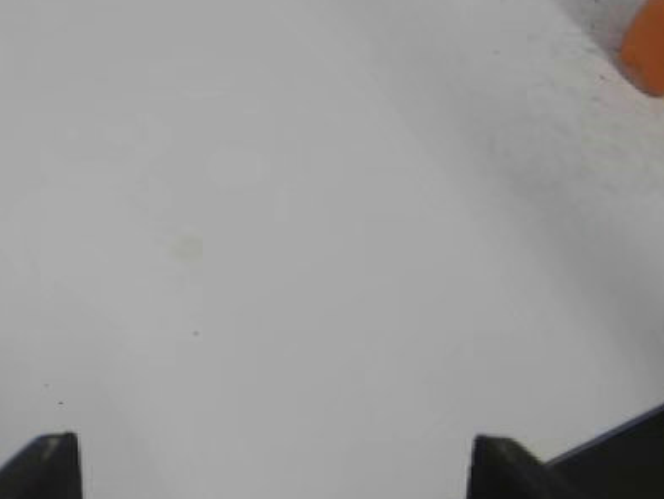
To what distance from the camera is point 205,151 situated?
436mm

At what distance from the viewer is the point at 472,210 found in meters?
0.429

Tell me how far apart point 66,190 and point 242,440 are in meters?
0.162

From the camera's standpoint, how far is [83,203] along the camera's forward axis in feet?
1.340

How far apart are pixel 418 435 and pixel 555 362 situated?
7.4 centimetres

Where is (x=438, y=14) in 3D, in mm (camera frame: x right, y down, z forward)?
(64, -142, 518)

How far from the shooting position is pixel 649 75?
506 mm

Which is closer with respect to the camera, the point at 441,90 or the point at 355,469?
the point at 355,469

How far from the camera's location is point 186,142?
43.8 cm

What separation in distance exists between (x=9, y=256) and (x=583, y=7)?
0.373 m

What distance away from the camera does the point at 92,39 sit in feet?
1.568

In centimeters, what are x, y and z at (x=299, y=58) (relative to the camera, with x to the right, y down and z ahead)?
(-1.9, -11.0, 48.4)

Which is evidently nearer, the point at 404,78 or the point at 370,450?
the point at 370,450

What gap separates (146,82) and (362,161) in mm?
130

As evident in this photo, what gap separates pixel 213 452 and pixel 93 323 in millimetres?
83

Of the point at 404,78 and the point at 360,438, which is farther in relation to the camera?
the point at 404,78

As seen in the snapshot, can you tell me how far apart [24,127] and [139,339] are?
147 mm

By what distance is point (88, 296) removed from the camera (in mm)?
377

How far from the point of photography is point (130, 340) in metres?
0.366

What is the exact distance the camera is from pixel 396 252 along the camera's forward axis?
1.342ft

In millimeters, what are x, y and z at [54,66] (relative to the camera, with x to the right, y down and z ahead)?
(-156, -103, 463)
